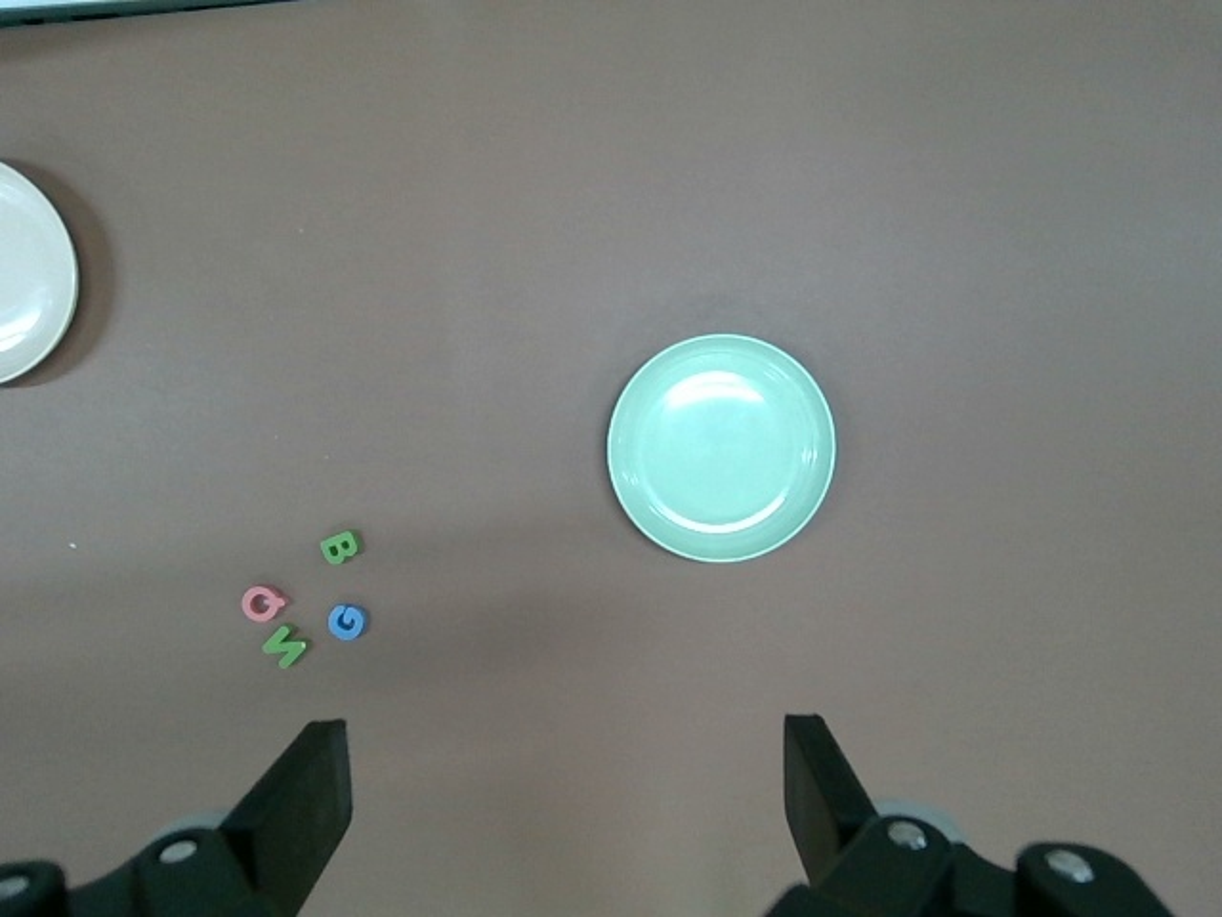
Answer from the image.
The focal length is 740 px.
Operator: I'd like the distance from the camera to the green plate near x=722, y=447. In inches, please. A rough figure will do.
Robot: 26 in.
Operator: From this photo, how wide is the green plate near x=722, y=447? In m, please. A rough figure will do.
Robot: 0.20 m.
